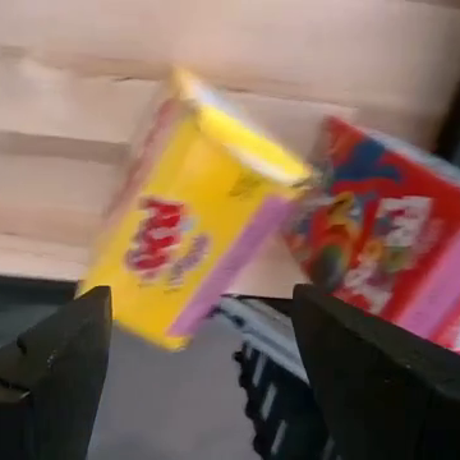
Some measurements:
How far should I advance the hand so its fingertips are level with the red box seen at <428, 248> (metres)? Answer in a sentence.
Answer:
Along the gripper's pointing direction, the red box seen at <428, 248> lies ahead of the fingertips by 0.031 m.
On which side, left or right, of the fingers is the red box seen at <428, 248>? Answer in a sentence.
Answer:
Measured against the claw, the red box seen at <428, 248> lies right.
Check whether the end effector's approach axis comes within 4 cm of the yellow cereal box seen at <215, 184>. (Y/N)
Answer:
Y
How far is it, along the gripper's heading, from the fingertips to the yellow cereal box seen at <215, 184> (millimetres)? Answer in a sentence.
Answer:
Moving straight along its axis, the tool tip reaches the level of the yellow cereal box seen at <215, 184> after 13 mm.
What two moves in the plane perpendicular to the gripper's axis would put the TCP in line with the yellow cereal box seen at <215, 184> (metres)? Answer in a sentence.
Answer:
The sideways and vertical offset from the gripper's axis to the yellow cereal box seen at <215, 184> is 0.002 m right and 0.028 m up.
